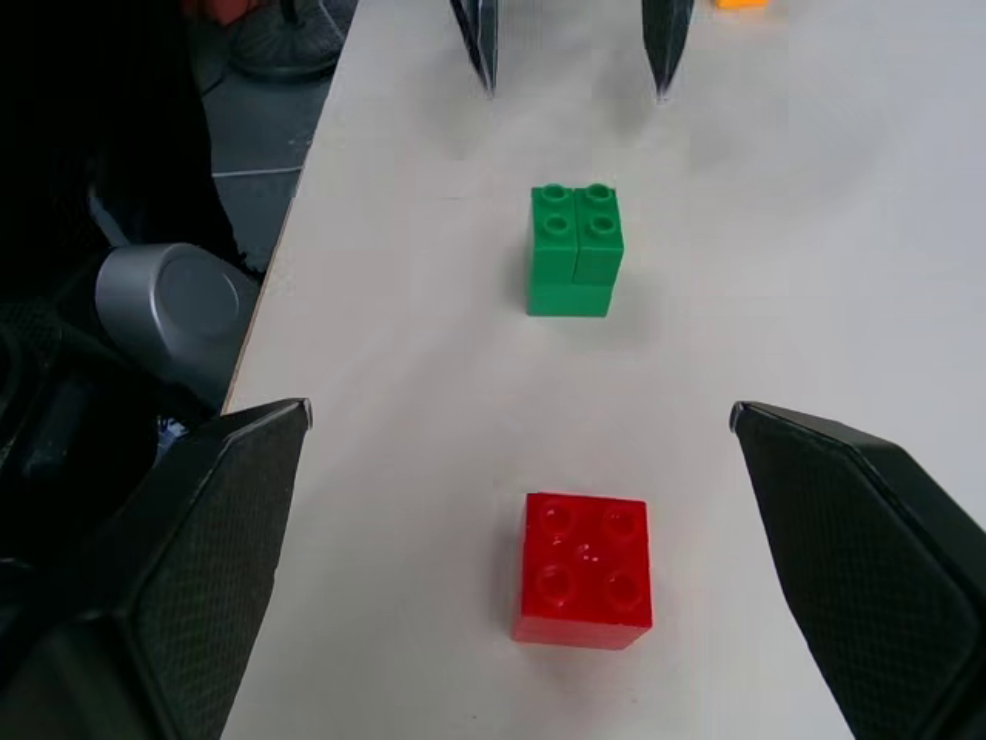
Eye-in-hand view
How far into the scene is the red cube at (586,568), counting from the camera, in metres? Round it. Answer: The camera is 0.15 m from the red cube at (586,568).
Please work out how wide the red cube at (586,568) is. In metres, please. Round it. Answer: Around 0.03 m, I'd say.
